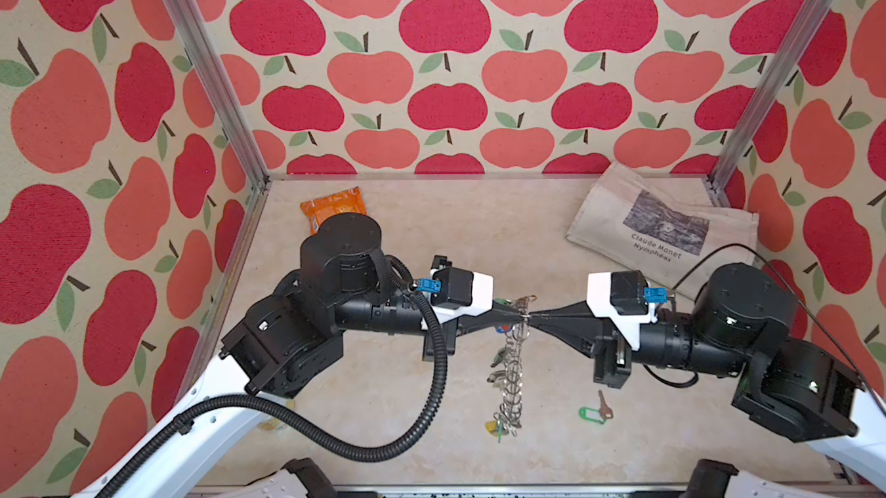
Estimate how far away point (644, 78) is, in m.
1.072
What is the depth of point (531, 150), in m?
1.225
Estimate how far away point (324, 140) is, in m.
1.210
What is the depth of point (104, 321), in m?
0.725
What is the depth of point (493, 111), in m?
1.140
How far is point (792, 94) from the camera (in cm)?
99.9
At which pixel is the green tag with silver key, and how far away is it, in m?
(600, 415), 0.850 m
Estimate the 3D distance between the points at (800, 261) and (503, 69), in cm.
72.4
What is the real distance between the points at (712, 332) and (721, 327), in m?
0.015
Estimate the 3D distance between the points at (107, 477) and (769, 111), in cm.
127.7
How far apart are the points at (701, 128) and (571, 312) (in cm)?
88.7
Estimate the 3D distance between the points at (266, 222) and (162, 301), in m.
0.315
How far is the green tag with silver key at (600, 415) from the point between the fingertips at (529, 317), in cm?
44.7
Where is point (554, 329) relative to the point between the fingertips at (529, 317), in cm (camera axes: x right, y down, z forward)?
2.6, 1.2, -0.1
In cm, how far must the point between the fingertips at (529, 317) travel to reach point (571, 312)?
4.7
